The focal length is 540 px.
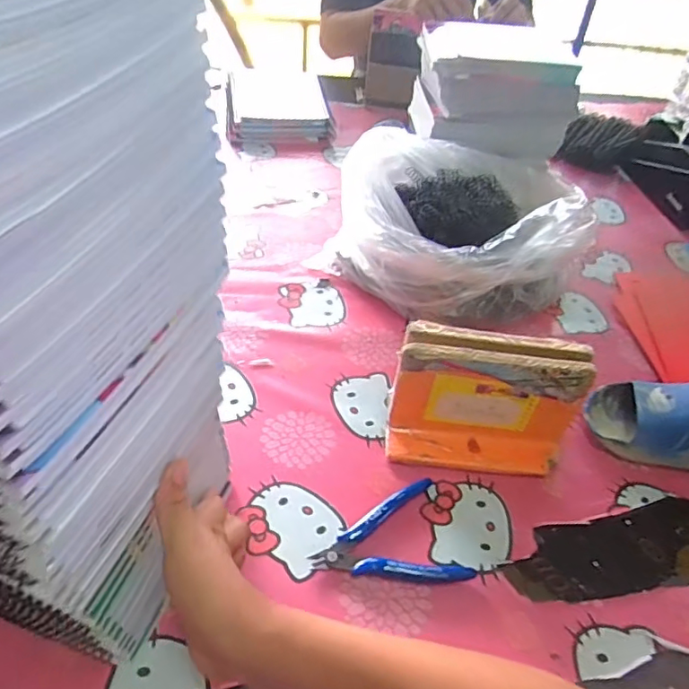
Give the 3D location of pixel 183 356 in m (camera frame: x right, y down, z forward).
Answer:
(-0.085, 0.006, 0.287)

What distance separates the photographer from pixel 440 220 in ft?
1.965

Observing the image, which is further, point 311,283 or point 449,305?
point 311,283

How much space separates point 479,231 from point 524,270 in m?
0.066

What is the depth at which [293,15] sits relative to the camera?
1.595 m

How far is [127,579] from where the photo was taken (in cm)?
32.7

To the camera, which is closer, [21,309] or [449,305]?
[21,309]

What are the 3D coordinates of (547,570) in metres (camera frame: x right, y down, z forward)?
(0.162, 0.180, 0.434)

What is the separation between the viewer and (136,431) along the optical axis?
26.4 cm

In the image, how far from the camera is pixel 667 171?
2.747ft

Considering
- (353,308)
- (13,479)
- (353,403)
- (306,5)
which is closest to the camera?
(13,479)

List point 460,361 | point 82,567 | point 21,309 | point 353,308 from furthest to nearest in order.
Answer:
point 353,308
point 460,361
point 82,567
point 21,309

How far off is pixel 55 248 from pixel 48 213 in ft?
0.037

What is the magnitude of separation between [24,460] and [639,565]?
0.458 metres

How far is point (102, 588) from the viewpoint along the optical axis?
301 millimetres

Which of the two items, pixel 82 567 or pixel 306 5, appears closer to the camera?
pixel 82 567

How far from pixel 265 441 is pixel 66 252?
0.346 meters

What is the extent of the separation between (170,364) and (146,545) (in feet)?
0.436

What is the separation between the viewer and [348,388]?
0.549 metres

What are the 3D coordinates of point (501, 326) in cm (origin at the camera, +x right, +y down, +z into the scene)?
(17.3, -2.0, 59.8)

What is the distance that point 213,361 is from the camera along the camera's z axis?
335mm

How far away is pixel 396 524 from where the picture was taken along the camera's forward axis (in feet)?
1.466

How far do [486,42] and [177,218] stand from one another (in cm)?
175.1
